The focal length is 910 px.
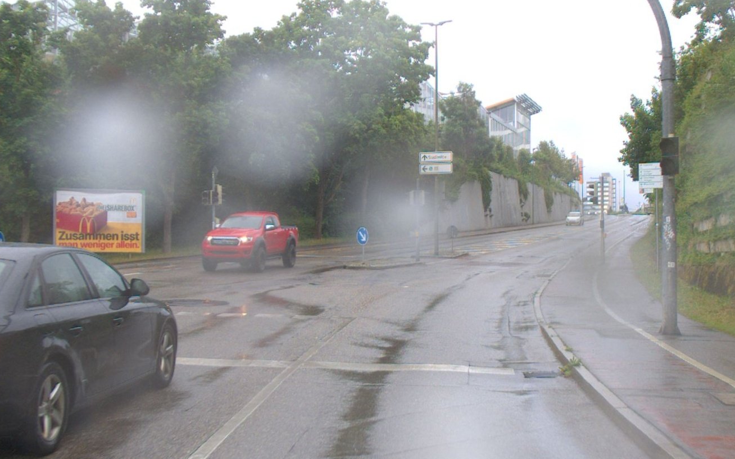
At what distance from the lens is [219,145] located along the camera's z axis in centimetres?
4548

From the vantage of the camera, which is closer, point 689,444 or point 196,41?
point 689,444

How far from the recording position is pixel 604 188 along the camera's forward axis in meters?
36.2

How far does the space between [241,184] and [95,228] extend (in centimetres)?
1368

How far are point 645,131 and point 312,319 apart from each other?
54.4 metres

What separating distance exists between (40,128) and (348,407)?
32.9 meters

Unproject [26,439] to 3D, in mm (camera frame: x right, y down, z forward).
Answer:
(-1981, 1166, 5381)

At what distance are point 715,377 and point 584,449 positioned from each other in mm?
3255

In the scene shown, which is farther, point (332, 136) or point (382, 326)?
point (332, 136)

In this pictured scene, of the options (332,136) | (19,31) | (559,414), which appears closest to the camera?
(559,414)

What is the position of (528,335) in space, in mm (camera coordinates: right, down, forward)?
(2576, 1622, 14401)

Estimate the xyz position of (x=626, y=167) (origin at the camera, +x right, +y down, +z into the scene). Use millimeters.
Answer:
(19205, -4355, 66392)

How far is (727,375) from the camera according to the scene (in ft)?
31.3

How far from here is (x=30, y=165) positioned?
129 feet

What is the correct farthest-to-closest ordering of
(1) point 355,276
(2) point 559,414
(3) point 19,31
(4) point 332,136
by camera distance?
(4) point 332,136 > (3) point 19,31 > (1) point 355,276 > (2) point 559,414

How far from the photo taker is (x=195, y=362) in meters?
11.1

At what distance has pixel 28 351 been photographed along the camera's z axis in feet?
18.8

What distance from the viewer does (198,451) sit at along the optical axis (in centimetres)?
652

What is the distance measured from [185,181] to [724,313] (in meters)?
31.3

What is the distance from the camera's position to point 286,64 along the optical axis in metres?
46.5

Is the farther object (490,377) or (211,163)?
(211,163)

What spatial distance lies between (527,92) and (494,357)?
97.0ft

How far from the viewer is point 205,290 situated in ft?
77.1
